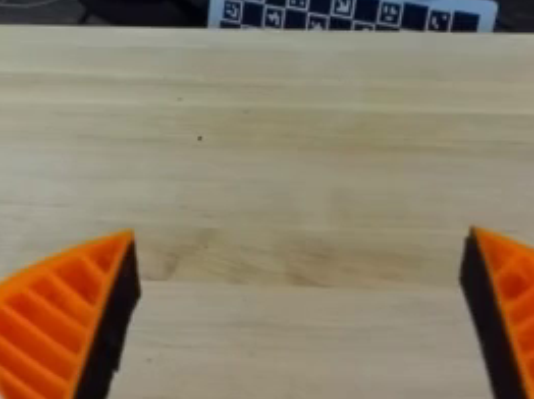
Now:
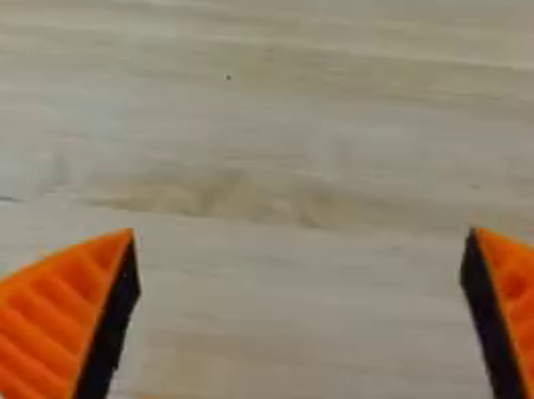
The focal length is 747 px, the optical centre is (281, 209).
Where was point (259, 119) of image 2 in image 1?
[236, 176]
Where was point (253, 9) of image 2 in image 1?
[228, 76]
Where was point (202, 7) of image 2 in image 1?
[170, 77]
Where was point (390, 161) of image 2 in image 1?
[398, 211]
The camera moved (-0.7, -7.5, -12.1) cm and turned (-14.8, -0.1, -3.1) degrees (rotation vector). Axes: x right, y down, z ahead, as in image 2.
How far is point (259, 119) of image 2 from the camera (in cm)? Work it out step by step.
Same point in image 1: (236, 176)
Lens distortion: small
With the camera's turn undone = (236, 176) rotated by (14.8, 0.1, 3.1) degrees = (243, -27)
Disparity in y = -27 - 119 = -146 px
Pixels from centre = -27 - 209 = -236 px
Depth = (focal length * move down - pixels from centre * move ahead) / disparity = (747 * (-7.5) - (-236) * (-12.1)) / (-146) = (-5602.5 - 2855.6) / (-146) = -8458.1 / (-146) = 57.9 cm
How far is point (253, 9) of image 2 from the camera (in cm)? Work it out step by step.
Same point in image 1: (228, 76)
Lens distortion: small
With the camera's turn undone = (228, 76) rotated by (14.8, 0.1, 3.1) degrees = (238, -141)
Disparity in y = -141 - 9 = -150 px
Pixels from centre = -141 - 209 = -350 px
Depth = (focal length * move down - pixels from centre * move ahead) / disparity = (747 * (-7.5) - (-350) * (-12.1)) / (-150) = (-5602.5 - 4235) / (-150) = -9837.5 / (-150) = 65.6 cm
